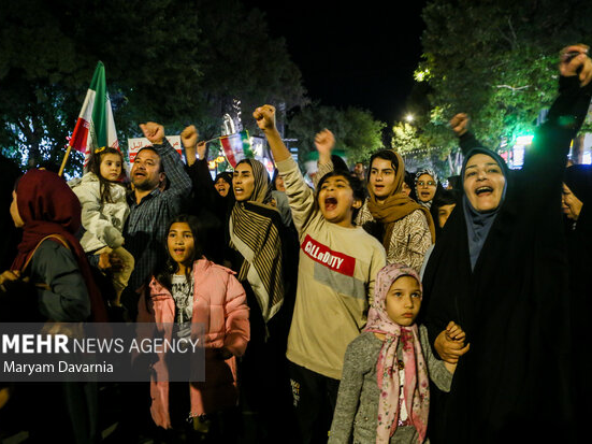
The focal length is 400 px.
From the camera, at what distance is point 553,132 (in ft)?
5.91

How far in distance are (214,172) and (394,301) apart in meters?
25.0

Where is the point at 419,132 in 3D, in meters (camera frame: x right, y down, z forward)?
(14.76, -10.64, 48.14)

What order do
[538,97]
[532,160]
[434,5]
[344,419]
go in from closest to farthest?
1. [532,160]
2. [344,419]
3. [538,97]
4. [434,5]

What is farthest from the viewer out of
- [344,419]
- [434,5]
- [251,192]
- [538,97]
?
[434,5]

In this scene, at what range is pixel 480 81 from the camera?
56.8 ft

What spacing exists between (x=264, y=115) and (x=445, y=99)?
2131cm

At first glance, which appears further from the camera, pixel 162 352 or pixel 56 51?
pixel 56 51

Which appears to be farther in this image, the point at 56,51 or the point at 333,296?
the point at 56,51

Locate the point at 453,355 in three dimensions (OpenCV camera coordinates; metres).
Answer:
(0.84, 0.71, 2.15)

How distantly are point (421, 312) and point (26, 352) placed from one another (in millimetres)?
2578

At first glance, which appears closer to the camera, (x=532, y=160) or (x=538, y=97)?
(x=532, y=160)

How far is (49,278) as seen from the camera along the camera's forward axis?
2.59m

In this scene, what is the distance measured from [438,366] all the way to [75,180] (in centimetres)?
404

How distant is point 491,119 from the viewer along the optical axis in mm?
17714

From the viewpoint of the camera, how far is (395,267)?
8.04 feet

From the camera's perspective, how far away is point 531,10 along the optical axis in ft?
45.4

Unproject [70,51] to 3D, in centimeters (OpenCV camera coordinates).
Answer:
(-607, -460, 1094)

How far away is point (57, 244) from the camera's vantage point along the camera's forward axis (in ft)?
8.64

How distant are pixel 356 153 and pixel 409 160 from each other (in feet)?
39.0

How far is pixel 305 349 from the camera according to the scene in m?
2.87

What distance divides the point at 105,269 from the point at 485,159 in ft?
11.1

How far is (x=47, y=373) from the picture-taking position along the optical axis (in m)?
2.76
